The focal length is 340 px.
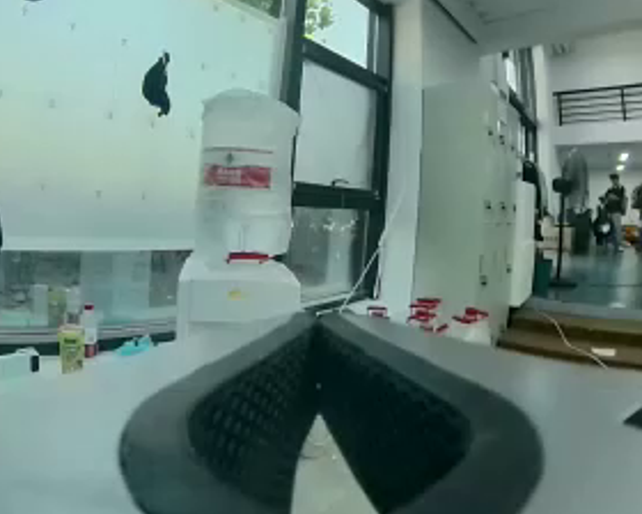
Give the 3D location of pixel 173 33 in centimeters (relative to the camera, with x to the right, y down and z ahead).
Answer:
(-69.5, -97.8, 127.0)

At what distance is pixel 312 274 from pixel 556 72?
8268 mm

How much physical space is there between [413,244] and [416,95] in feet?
3.459

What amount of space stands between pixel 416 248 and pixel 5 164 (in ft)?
7.499

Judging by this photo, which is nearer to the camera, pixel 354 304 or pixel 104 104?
pixel 104 104

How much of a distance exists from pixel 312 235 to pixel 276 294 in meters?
1.317

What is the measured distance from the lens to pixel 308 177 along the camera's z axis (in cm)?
201.2

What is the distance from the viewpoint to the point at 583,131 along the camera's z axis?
21.740 ft

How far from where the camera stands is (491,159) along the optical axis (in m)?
2.044

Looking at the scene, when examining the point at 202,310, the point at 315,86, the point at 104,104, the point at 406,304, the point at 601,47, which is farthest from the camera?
the point at 601,47

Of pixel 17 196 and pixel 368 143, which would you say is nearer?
pixel 17 196

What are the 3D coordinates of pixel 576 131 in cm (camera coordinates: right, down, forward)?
(604.7, -249.5, 670.7)

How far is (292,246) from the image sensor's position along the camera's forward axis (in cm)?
210.5

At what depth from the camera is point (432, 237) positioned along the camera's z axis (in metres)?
2.284

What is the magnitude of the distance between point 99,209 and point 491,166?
2.178 m

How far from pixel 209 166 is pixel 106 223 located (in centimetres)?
72.5

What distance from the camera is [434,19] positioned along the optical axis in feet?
7.440

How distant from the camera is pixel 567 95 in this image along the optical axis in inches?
259.75

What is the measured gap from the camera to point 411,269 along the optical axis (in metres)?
2.391

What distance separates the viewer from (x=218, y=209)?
0.882 meters

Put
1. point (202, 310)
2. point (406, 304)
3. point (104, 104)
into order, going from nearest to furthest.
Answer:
point (202, 310), point (104, 104), point (406, 304)

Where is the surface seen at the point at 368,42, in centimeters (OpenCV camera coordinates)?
(38.4, -163.1, 230.8)

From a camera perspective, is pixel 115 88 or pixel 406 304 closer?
pixel 115 88
